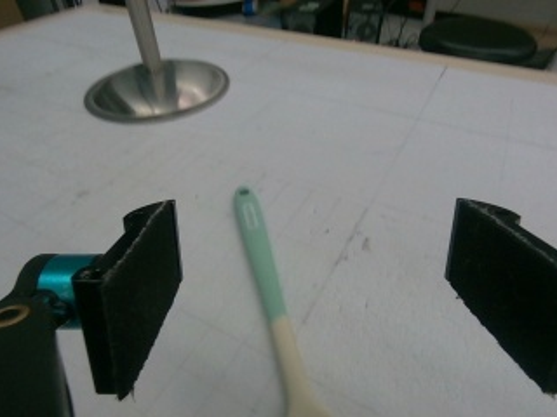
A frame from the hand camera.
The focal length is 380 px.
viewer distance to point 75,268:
3.0 inches
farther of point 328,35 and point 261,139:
point 328,35
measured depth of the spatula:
7.9 inches
